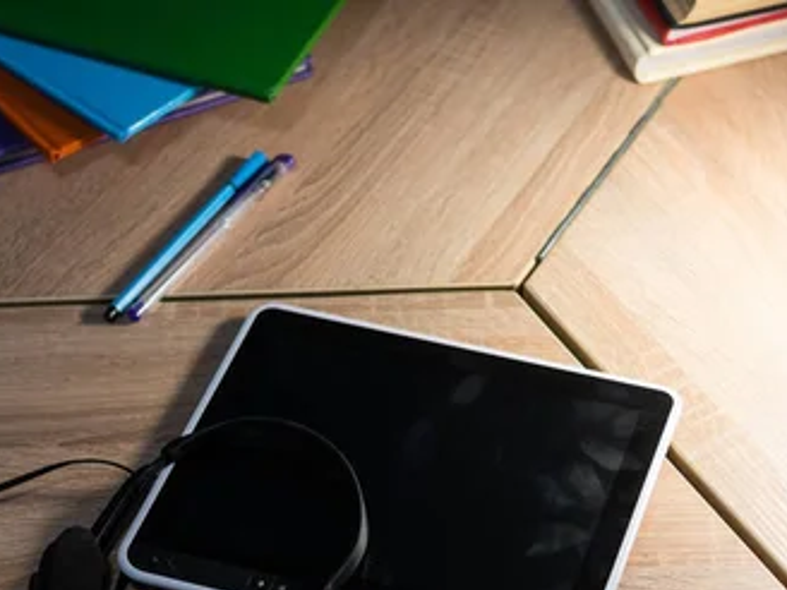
What's the distance from my viewpoint to the tablet @ [435, 492]? Answer in a sentence.
The tablet @ [435, 492] has a depth from the camera of 4.4 ft.
